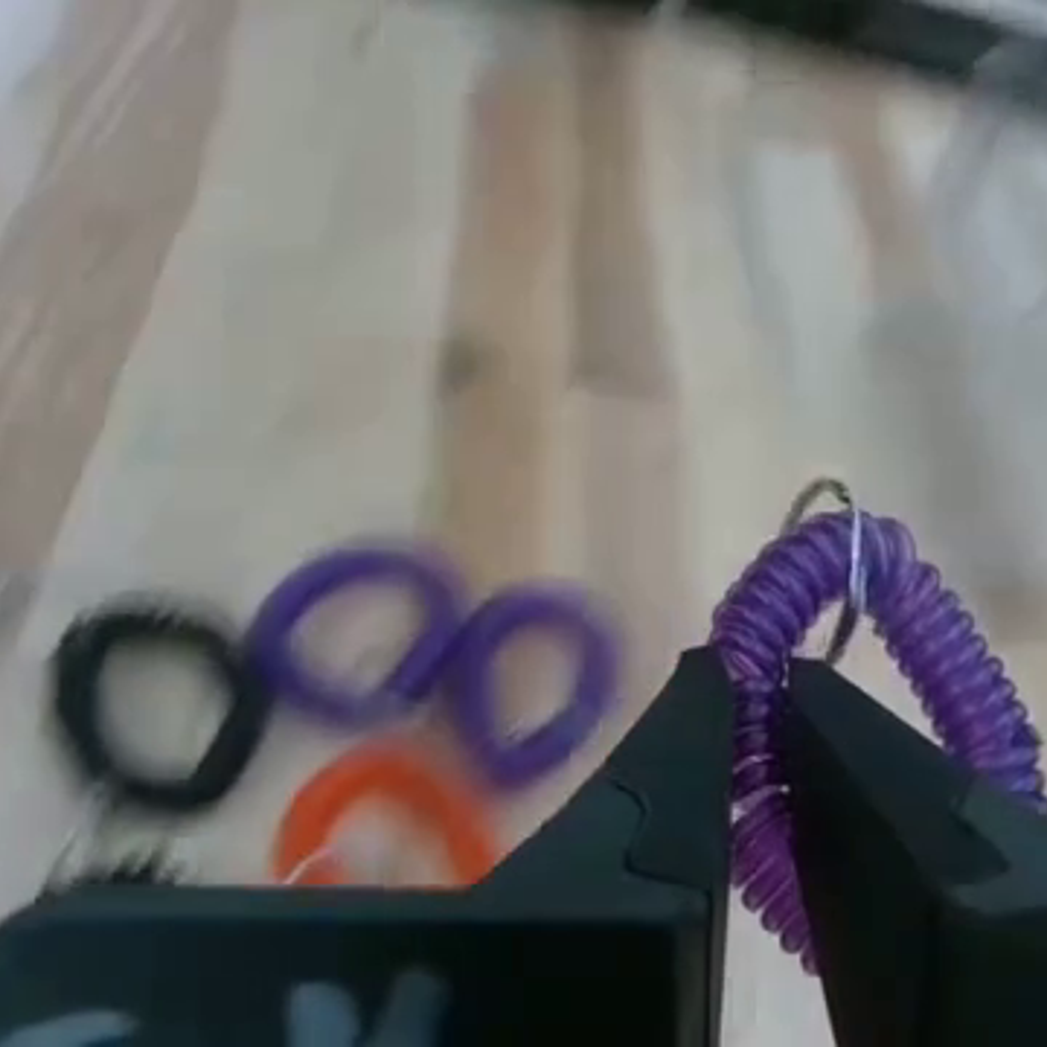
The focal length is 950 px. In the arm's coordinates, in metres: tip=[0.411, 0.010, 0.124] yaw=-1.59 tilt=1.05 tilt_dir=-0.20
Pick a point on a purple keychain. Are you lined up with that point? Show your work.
Purple keychain: pixel (460, 641)
Spot straight below the gripper: (534, 962)
Gap right in the picture ≈ -0.026 m
Gap up in the picture ≈ 0.076 m
Picture right, in the arm's axes = (cos(yaw), sin(yaw)) = (cos(-1.59), sin(-1.59)) = (-0.019, -1.000)
Picture up, in the arm's axes = (-sin(yaw), cos(yaw)) = (1.000, -0.019)
Move = gap right * picture right + gap up * picture up = -0.026 * (-0.019, -1.000) + 0.076 * (1.000, -0.019) = (0.076, 0.025) m
New position = tip + move = (0.411, 0.010) + (0.076, 0.025) = (0.487, 0.035) m
Distance to move = sqrt(0.076^2 + 0.025^2) = 0.080 m
Lined up (within 0.02 m)? 0.080 >= 0.02, so no
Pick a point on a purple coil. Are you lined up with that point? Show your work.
Purple coil: pixel (795, 577)
Spot straight below the gripper: (534, 962)
Gap right in the picture ≈ 0.003 m
Gap up in the picture ≈ 0.012 m
Picture right, in the arm's axes = (cos(yaw), sin(yaw)) = (cos(-1.59), sin(-1.59)) = (-0.019, -1.000)
Picture up, in the arm's axes = (-sin(yaw), cos(yaw)) = (1.000, -0.019)
Move = gap right * picture right + gap up * picture up = 0.003 * (-0.019, -1.000) + 0.012 * (1.000, -0.019) = (0.012, -0.003) m
New position = tip + move = (0.411, 0.010) + (0.012, -0.003) = (0.423, 0.007) m
Distance to move = sqrt(0.012^2 + (-0.003)^2) = 0.012 m
Lined up (within 0.02 m)? 0.012 < 0.02, so yes
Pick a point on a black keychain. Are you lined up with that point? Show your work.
Black keychain: pixel (129, 626)
Spot straight below the gripper: (534, 962)
Gap right in the picture ≈ -0.102 m
Gap up in the picture ≈ 0.064 m
Picture right, in the arm's axes = (cos(yaw), sin(yaw)) = (cos(-1.59), sin(-1.59)) = (-0.019, -1.000)
Picture up, in the arm's axes = (-sin(yaw), cos(yaw)) = (1.000, -0.019)
Move = gap right * picture right + gap up * picture up = -0.102 * (-0.019, -1.000) + 0.064 * (1.000, -0.019) = (0.066, 0.101) m
New position = tip + move = (0.411, 0.010) + (0.066, 0.101) = (0.477, 0.111) m
Distance to move = sqrt(0.066^2 + 0.101^2) = 0.121 m
Lined up (within 0.02 m)? 0.121 >= 0.02, so no
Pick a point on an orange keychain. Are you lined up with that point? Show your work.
Orange keychain: pixel (382, 772)
Spot straight below the gripper: (534, 962)
Gap right in the picture ≈ -0.039 m
Gap up in the picture ≈ 0.039 m
Picture right, in the arm's axes = (cos(yaw), sin(yaw)) = (cos(-1.59), sin(-1.59)) = (-0.019, -1.000)
Picture up, in the arm's axes = (-sin(yaw), cos(yaw)) = (1.000, -0.019)
Move = gap right * picture right + gap up * picture up = -0.039 * (-0.019, -1.000) + 0.039 * (1.000, -0.019) = (0.040, 0.038) m
New position = tip + move = (0.411, 0.010) + (0.040, 0.038) = (0.451, 0.048) m
Distance to move = sqrt(0.040^2 + 0.038^2) = 0.055 m
Lined up (within 0.02 m)? 0.055 >= 0.02, so no
